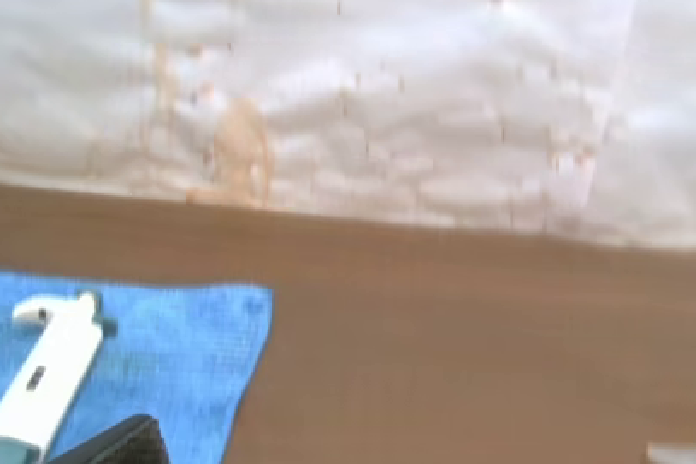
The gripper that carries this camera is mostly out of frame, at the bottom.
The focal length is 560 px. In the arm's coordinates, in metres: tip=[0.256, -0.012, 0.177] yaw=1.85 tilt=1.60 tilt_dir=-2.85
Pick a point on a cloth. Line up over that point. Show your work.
Cloth: at (194, 360)
Going straight down, the gripper lands: below the picture
Offset right in the picture: about -0.144 m
Offset up in the picture: about 0.223 m
Picture right, in the arm's axes = (cos(yaw), sin(yaw)) = (cos(1.85), sin(1.85)) = (-0.276, 0.961)
Picture up, in the arm's axes = (-sin(yaw), cos(yaw)) = (-0.961, -0.276)
Move = offset right * picture right + offset up * picture up = -0.144 * (-0.276, 0.961) + 0.223 * (-0.961, -0.276) = (-0.175, -0.200) m
New position = tip + move = (0.256, -0.012) + (-0.175, -0.200) = (0.081, -0.212) m
Length of the move = sqrt((-0.175)^2 + (-0.200)^2) = 0.266 m
Lined up already (within 0.02 m)? 0.266 >= 0.02, so no
